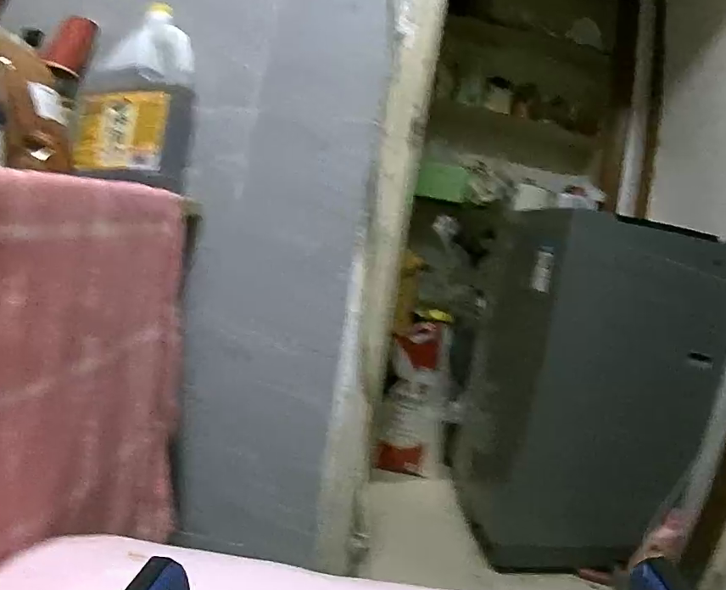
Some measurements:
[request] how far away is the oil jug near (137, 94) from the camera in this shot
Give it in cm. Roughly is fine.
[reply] Approx. 54 cm.
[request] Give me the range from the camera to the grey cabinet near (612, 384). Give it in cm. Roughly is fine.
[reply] Approx. 101 cm.
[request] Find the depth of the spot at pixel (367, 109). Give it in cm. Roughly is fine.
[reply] Approx. 62 cm.
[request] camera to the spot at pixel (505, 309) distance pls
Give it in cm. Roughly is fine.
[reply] Approx. 130 cm.
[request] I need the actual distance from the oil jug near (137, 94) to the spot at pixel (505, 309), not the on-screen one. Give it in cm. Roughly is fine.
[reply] Approx. 102 cm.
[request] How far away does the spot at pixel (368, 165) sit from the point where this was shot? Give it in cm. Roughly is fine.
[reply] Approx. 63 cm.
